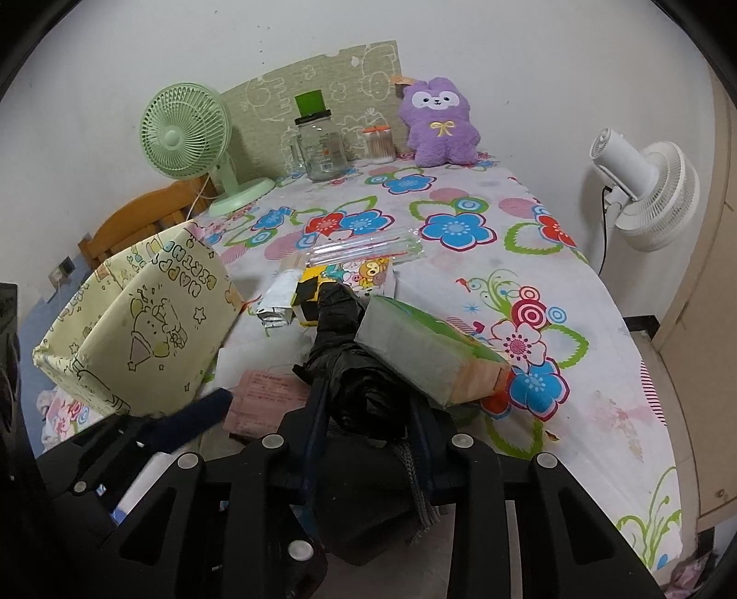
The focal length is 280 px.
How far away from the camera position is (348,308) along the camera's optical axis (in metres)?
0.158

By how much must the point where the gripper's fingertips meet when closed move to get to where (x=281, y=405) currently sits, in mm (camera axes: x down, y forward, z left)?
(8, 4, 43)

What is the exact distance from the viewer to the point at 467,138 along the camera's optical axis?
41.7 centimetres

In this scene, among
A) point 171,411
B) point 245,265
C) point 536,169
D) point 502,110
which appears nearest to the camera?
point 171,411

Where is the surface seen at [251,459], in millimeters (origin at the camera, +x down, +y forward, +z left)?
(41, 68, 33)

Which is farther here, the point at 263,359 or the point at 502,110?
the point at 502,110

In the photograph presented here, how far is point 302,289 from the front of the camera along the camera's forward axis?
21.3 cm

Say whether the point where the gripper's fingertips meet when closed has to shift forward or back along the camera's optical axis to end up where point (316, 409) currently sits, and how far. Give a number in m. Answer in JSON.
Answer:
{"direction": "back", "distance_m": 0.033}

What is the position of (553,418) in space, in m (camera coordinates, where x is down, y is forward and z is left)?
(0.056, 0.123, -0.102)

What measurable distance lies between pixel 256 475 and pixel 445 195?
37.4cm

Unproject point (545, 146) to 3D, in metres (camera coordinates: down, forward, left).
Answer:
(-0.405, 0.488, -0.430)

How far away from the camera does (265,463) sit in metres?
0.068

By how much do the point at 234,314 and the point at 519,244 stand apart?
0.276 metres

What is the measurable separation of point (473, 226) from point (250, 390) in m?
0.261

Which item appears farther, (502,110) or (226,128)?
(502,110)

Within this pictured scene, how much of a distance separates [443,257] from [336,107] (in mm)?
518

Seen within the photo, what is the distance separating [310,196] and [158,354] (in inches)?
15.22

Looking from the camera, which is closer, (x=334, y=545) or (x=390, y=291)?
(x=334, y=545)

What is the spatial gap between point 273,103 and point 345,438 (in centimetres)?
71.7

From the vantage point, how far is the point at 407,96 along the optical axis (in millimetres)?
438

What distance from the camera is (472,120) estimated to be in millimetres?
491

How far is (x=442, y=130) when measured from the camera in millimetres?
413

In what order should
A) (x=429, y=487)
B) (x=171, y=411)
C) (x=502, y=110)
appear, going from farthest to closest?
(x=502, y=110), (x=171, y=411), (x=429, y=487)

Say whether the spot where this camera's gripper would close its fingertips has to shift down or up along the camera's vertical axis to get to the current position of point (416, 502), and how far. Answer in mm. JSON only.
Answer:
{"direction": "down", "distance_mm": 35}

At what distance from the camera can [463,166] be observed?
437 millimetres

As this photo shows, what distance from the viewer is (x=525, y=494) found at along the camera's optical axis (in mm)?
61

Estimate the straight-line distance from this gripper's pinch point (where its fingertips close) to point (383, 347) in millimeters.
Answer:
30
